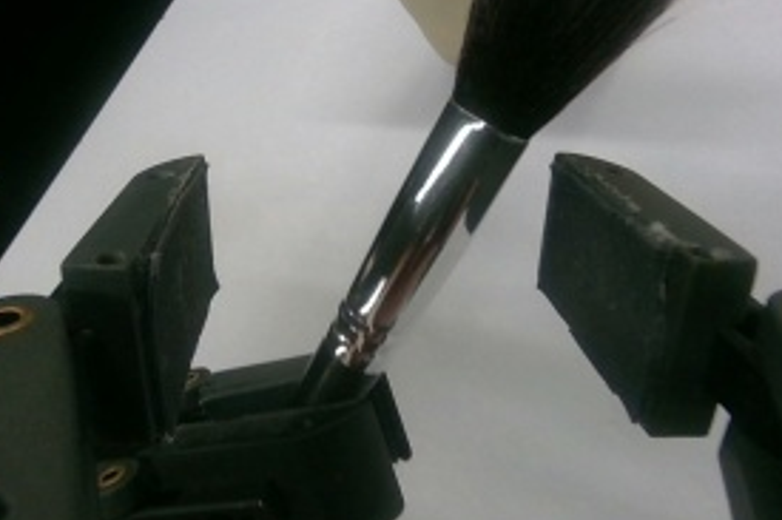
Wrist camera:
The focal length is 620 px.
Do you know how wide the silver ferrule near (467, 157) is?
1.2cm

